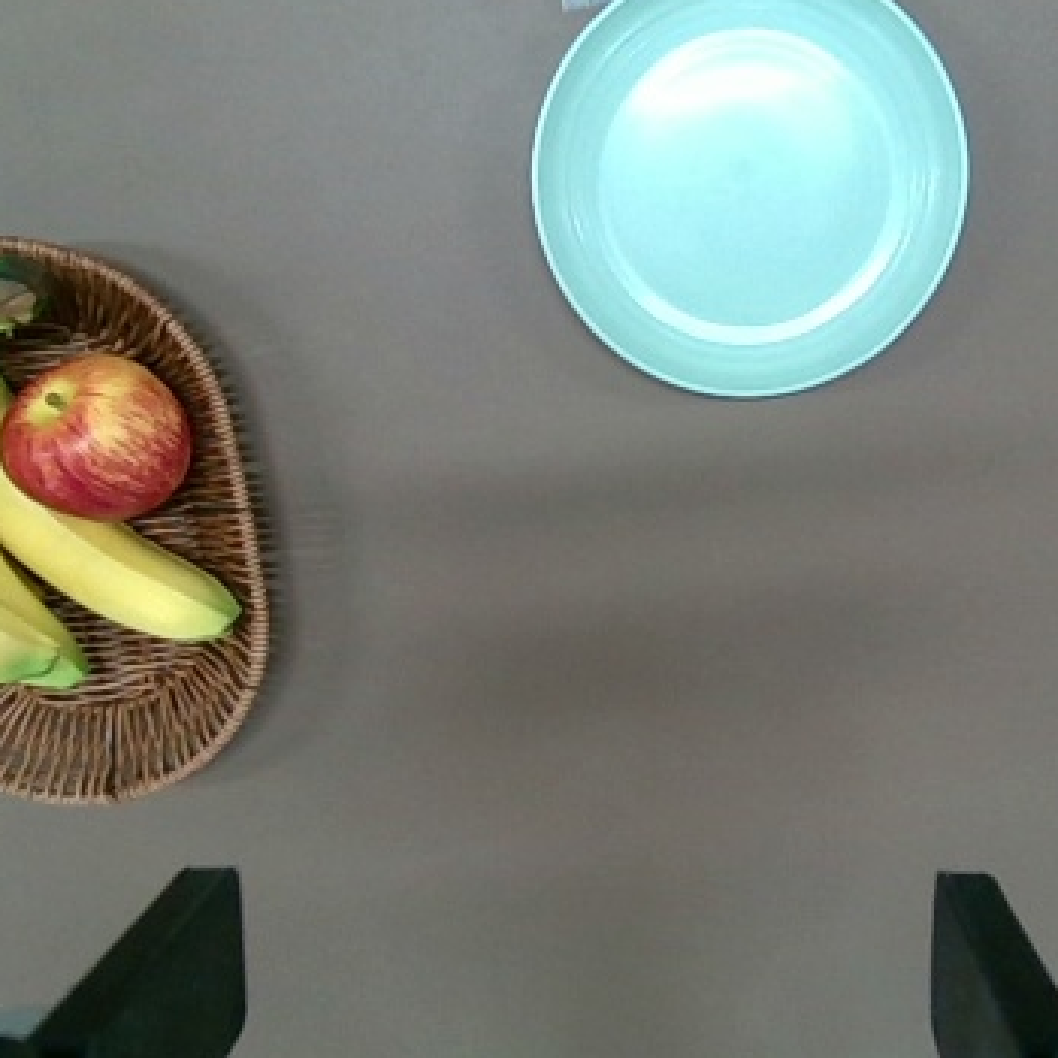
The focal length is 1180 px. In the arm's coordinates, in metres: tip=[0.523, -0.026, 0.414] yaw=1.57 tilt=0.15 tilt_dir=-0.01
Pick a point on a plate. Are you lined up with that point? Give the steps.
Plate: at (754, 161)
Going straight down, the gripper lands at: (643, 381)
Error right in the image ≈ 0.055 m
Error up in the image ≈ 0.102 m
Image right, in the arm's axes = (cos(yaw), sin(yaw)) = (cos(1.57), sin(1.57)) = (0.001, 1.000)
Image up, in the arm's axes = (-sin(yaw), cos(yaw)) = (-1.000, 0.001)
Move = error right · image right + error up · image up = 0.055 · (0.001, 1.000) + 0.102 · (-1.000, 0.001) = (-0.102, 0.055) m
Target = tip + move = (0.523, -0.026) + (-0.102, 0.055) = (0.421, 0.029) m
Distance to move = √((-0.102)² + 0.055²) = 0.116 m
Lined up (within 0.02 m)? 0.116 ≥ 0.02, so no
